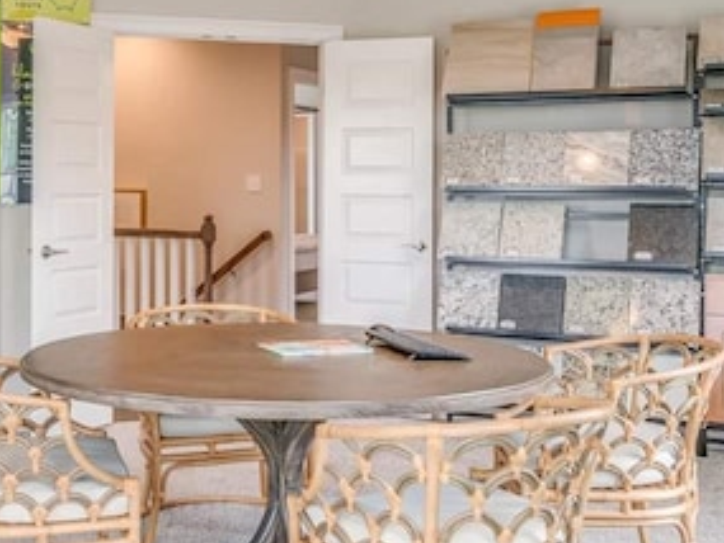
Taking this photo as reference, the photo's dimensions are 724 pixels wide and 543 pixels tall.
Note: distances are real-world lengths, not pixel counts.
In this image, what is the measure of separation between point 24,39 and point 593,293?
2996 millimetres

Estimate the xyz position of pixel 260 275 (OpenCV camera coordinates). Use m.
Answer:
(-0.76, 0.02, 7.52)

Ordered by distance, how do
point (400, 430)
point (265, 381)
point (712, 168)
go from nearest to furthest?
1. point (400, 430)
2. point (265, 381)
3. point (712, 168)

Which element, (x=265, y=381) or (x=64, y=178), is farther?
(x=64, y=178)

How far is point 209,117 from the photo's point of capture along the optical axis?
7.57 meters

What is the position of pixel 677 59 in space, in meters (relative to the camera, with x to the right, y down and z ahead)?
(1.44, -0.98, 4.77)

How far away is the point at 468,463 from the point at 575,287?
1103 millimetres

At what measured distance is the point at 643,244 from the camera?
483cm

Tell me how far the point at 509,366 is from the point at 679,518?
2.00 feet

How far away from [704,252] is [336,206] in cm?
179

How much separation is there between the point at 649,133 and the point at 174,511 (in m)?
2.74

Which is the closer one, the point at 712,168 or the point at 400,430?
the point at 400,430

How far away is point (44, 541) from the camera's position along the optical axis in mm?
2481

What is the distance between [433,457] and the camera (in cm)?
197

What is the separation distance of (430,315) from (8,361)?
280 cm

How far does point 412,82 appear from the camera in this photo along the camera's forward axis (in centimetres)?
525

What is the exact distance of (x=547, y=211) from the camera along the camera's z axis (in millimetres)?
5043

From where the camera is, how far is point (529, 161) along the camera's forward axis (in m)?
4.99

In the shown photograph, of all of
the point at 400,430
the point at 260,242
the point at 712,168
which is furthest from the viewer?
the point at 260,242

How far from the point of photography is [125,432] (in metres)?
5.16

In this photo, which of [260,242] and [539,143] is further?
[260,242]

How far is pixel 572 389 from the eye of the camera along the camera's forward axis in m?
3.27

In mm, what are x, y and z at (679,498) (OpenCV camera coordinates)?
(828, 591, 2850)
